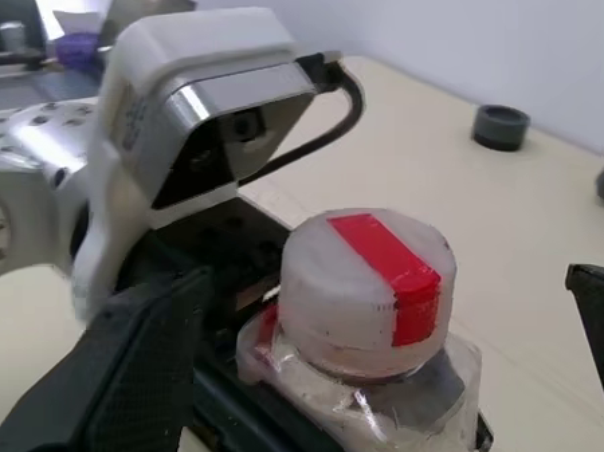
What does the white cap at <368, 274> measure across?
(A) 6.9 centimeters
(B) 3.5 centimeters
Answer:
(B)
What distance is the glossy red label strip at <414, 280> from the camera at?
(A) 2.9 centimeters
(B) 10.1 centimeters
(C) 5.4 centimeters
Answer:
(B)
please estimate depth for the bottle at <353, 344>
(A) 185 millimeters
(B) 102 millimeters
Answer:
(B)
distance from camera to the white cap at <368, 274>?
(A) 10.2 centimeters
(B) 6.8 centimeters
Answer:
(A)
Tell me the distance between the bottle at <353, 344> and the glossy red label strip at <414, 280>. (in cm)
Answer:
1.7 centimeters
